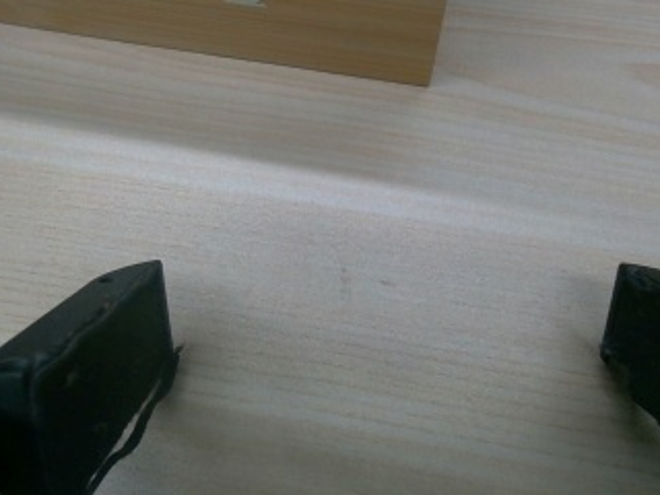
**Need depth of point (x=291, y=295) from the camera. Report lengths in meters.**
Its depth is about 0.104 m.

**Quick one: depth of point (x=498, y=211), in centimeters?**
It's 11.2 cm away.

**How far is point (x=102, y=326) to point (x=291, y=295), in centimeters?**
Estimated: 4.6 cm.

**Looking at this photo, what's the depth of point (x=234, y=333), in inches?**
Depth: 4.0 in.

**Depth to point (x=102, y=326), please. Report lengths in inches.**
It's about 2.5 in away.

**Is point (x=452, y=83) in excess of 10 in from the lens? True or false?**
False

